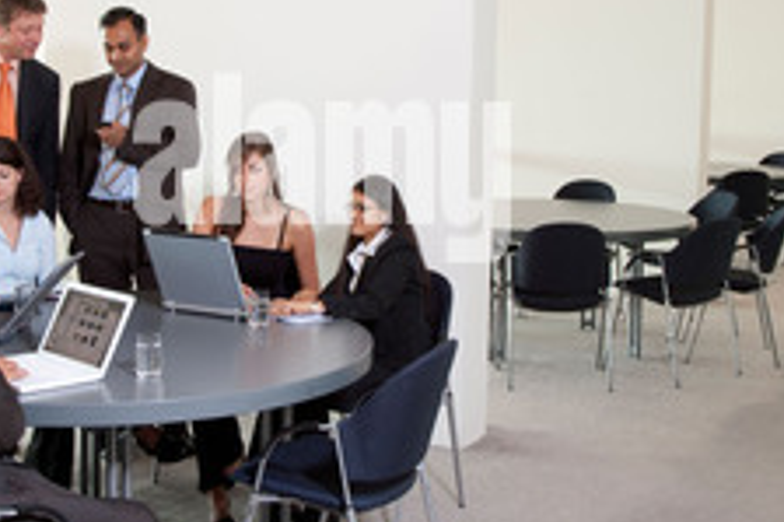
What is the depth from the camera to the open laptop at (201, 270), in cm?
437.1
